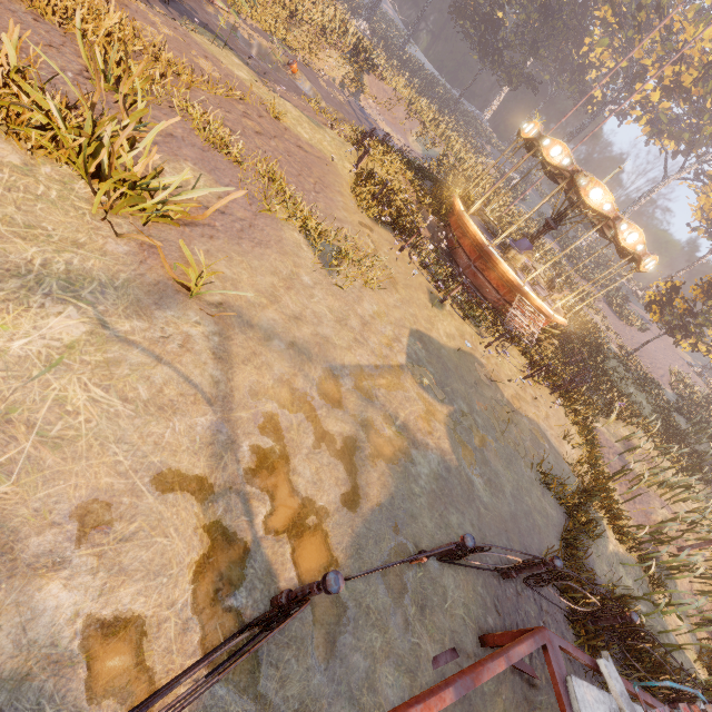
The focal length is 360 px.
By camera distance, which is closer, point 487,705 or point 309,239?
point 487,705

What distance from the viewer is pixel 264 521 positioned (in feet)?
12.1

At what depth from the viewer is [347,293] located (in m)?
7.32

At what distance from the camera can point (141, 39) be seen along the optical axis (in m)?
7.39

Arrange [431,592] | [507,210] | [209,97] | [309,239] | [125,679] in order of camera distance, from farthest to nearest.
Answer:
[507,210], [209,97], [309,239], [431,592], [125,679]

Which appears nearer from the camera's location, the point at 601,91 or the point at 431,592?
the point at 431,592

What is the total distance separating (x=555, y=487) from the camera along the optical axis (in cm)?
862

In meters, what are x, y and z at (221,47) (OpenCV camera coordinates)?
(-4.52, -10.42, 12.02)

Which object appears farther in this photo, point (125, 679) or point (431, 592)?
point (431, 592)

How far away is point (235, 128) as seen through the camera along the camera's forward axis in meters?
8.21

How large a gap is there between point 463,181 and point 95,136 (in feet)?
79.0

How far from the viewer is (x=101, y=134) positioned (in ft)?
15.4

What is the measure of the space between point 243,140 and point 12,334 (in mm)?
6947

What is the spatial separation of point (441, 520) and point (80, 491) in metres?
4.55

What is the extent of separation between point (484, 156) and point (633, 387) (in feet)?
125

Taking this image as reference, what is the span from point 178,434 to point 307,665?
2.42 metres

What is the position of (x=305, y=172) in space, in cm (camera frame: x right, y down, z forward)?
(-136, -492, 958)

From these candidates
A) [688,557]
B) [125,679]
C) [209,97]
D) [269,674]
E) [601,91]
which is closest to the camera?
[125,679]

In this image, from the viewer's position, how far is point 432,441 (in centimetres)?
639

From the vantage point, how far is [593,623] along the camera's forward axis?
5.91 metres

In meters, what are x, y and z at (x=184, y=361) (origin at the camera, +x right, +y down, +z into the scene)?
(-1.91, 0.06, 3.96)

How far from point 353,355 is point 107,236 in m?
3.79

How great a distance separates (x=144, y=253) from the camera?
4.44 metres
